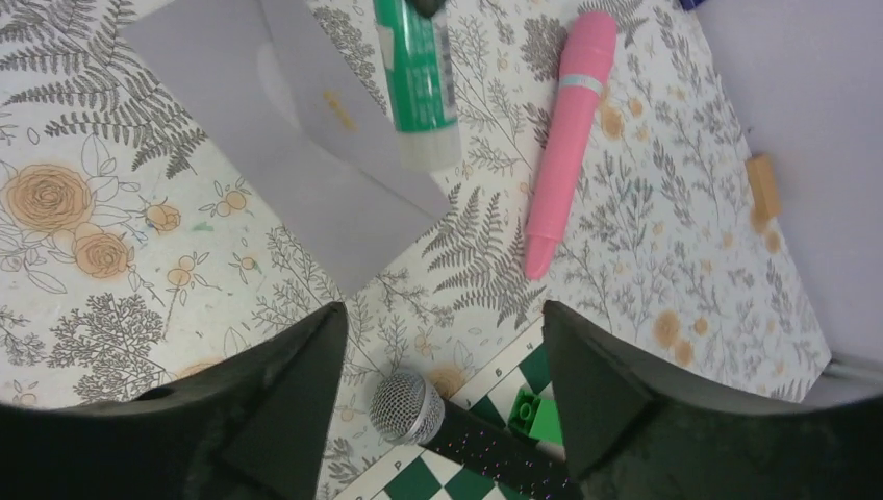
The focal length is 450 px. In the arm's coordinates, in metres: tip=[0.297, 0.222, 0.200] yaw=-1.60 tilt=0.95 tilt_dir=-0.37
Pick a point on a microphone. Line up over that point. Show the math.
Microphone: pixel (414, 419)
Where the gripper would land: (334, 280)
Offset right in the picture ≈ 0.044 m
Offset up in the picture ≈ -0.093 m
Picture right, in the arm's axes = (cos(yaw), sin(yaw)) = (cos(-1.60), sin(-1.60)) = (-0.029, -1.000)
Picture up, in the arm's axes = (-sin(yaw), cos(yaw)) = (1.000, -0.029)
Move = offset right * picture right + offset up * picture up = 0.044 * (-0.029, -1.000) + (-0.093) * (1.000, -0.029) = (-0.094, -0.041) m
Goal = tip + move = (0.297, 0.222) + (-0.094, -0.041) = (0.203, 0.181) m
Length of the move = sqrt((-0.094)^2 + (-0.041)^2) = 0.103 m
Lined up before moving (within 0.02 m)? 0.103 >= 0.02, so no
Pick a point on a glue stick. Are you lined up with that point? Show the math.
Glue stick: pixel (414, 42)
Where the gripper would land: (334, 280)
Offset right in the picture ≈ -0.019 m, after correcting for the viewing angle (in raw pixels, the point is right of the landing spot)
Offset up in the picture ≈ 0.073 m
Picture right, in the arm's axes = (cos(yaw), sin(yaw)) = (cos(-1.60), sin(-1.60)) = (-0.029, -1.000)
Picture up, in the arm's axes = (-sin(yaw), cos(yaw)) = (1.000, -0.029)
Move = offset right * picture right + offset up * picture up = -0.019 * (-0.029, -1.000) + 0.073 * (1.000, -0.029) = (0.074, 0.017) m
Goal = tip + move = (0.297, 0.222) + (0.074, 0.017) = (0.371, 0.239) m
Length of the move = sqrt(0.074^2 + 0.017^2) = 0.076 m
Lined up (within 0.02 m)? 0.076 >= 0.02, so no
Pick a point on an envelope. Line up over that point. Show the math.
Envelope: pixel (247, 61)
Where the gripper would land: (334, 280)
Offset right in the picture ≈ -0.058 m
Offset up in the picture ≈ 0.149 m
Picture right, in the arm's axes = (cos(yaw), sin(yaw)) = (cos(-1.60), sin(-1.60)) = (-0.029, -1.000)
Picture up, in the arm's axes = (-sin(yaw), cos(yaw)) = (1.000, -0.029)
Move = offset right * picture right + offset up * picture up = -0.058 * (-0.029, -1.000) + 0.149 * (1.000, -0.029) = (0.151, 0.054) m
Goal = tip + move = (0.297, 0.222) + (0.151, 0.054) = (0.448, 0.276) m
Length of the move = sqrt(0.151^2 + 0.054^2) = 0.160 m
Lined up before moving (within 0.02 m)? 0.160 >= 0.02, so no
